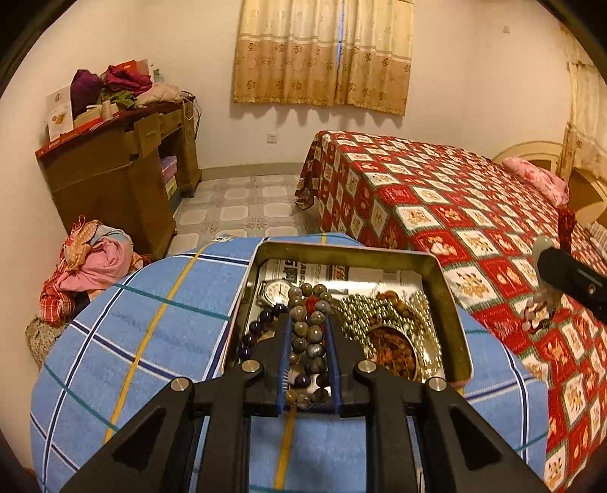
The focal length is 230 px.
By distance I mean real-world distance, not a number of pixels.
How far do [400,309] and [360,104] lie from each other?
1988 millimetres

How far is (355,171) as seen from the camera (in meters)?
0.657

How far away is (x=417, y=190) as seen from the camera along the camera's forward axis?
52.8 centimetres

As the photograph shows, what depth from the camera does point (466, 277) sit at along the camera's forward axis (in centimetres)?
31.0

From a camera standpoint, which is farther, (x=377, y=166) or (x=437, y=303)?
(x=377, y=166)

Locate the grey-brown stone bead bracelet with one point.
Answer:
(308, 334)

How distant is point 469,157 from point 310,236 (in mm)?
1478

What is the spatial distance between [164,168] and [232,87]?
0.921 meters

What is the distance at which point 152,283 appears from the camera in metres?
0.240

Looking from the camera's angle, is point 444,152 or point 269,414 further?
point 444,152

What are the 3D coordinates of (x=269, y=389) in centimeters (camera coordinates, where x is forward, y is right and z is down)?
(7.1, -1.3, 4.4)

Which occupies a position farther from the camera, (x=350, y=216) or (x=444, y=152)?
(x=444, y=152)

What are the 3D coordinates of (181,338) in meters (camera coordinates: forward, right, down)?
(0.201, -0.124, 0.077)

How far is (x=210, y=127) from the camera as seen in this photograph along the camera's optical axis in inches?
63.76

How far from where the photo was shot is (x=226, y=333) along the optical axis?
214 mm

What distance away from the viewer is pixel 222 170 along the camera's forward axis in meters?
1.904

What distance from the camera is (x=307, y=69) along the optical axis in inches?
53.89

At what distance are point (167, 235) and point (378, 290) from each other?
49.16 inches
